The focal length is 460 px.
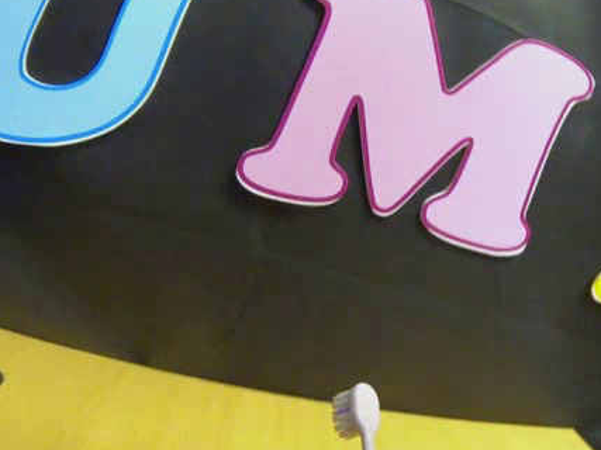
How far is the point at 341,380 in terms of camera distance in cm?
57.2

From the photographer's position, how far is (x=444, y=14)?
0.441 m

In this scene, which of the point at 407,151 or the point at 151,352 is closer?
the point at 407,151

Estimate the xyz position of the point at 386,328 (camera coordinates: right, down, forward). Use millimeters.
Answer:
(108, 147, 546)

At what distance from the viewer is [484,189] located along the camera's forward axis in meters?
0.489

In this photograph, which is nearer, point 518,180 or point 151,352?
point 518,180

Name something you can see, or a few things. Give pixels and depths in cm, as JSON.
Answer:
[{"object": "toothbrush", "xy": [365, 412], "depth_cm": 15.2}]

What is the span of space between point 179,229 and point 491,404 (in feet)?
1.738

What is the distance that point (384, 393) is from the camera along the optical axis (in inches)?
22.76

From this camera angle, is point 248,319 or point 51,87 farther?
point 248,319

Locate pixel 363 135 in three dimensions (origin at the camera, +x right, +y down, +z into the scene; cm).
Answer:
(6.4, -11.0, 47.2)

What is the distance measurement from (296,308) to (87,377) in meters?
0.308

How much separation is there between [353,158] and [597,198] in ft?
1.069

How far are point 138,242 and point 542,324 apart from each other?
543mm

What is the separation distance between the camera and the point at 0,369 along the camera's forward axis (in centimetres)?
49.0

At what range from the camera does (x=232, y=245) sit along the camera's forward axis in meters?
0.511

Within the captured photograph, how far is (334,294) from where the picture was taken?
0.534m

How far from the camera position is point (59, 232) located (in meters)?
0.497
